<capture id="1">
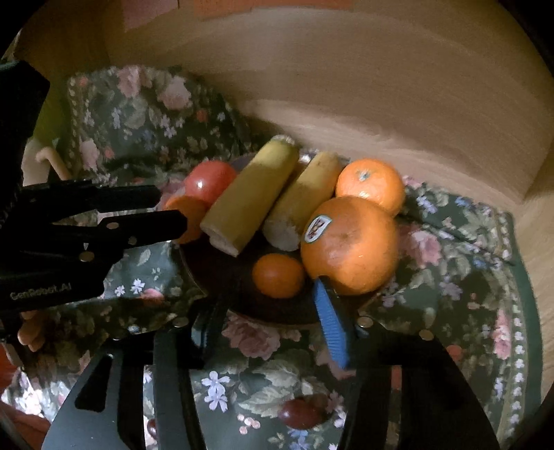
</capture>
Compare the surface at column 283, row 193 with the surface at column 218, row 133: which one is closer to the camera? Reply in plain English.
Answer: That's the surface at column 283, row 193.
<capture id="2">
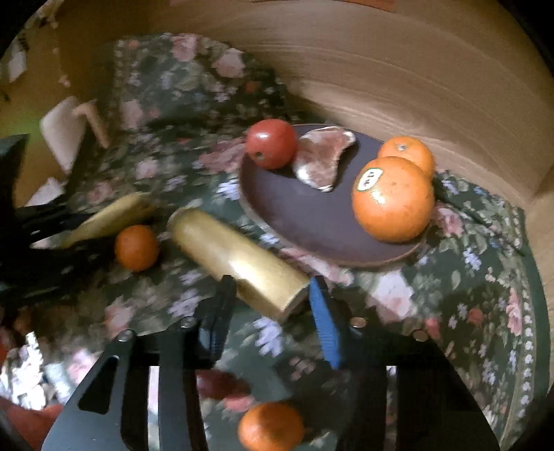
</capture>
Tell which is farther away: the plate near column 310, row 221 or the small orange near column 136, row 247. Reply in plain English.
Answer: Looks like the plate.
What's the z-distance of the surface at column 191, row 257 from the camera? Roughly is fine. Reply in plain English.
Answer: About 15 centimeters from the camera.
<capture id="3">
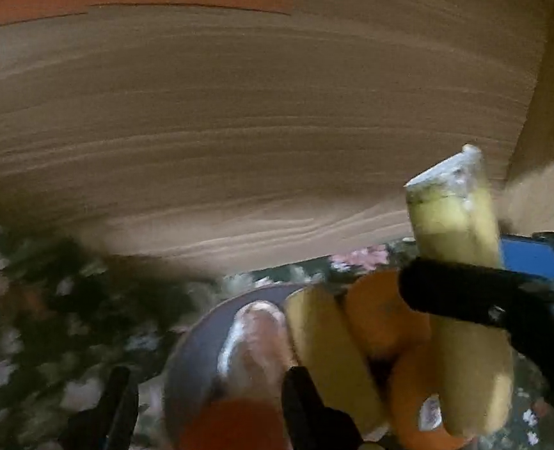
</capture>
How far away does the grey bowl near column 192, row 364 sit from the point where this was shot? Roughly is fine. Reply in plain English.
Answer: I'd estimate 21 centimeters.
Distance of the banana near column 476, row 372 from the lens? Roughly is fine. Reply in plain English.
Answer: It's about 12 centimeters away.
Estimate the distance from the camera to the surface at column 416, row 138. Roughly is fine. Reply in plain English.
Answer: Somewhere near 32 centimeters.
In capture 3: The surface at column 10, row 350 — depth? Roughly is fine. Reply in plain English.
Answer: I'd estimate 15 centimeters.
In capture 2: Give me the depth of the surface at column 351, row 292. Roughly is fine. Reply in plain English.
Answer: Depth: 14 centimeters.
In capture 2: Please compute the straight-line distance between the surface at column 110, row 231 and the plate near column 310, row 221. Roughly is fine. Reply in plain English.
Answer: Estimated: 17 centimeters.
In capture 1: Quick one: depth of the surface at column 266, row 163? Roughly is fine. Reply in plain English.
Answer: The camera is 16 centimeters from the surface at column 266, row 163.
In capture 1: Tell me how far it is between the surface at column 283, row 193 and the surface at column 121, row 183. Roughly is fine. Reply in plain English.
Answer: The distance is about 23 centimeters.
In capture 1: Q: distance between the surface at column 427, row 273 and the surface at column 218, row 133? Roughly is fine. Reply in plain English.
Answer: Close to 28 centimeters.
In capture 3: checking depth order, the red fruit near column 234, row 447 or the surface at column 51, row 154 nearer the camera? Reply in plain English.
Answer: Closer: the red fruit near column 234, row 447
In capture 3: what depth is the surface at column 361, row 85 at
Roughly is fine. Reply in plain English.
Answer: 27 centimeters from the camera.
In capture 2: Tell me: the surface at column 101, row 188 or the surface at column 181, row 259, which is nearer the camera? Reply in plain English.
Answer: The surface at column 181, row 259, by the look of it.
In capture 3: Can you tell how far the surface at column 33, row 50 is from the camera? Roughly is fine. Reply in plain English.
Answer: I'd estimate 16 centimeters.
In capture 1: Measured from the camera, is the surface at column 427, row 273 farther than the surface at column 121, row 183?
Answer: nope
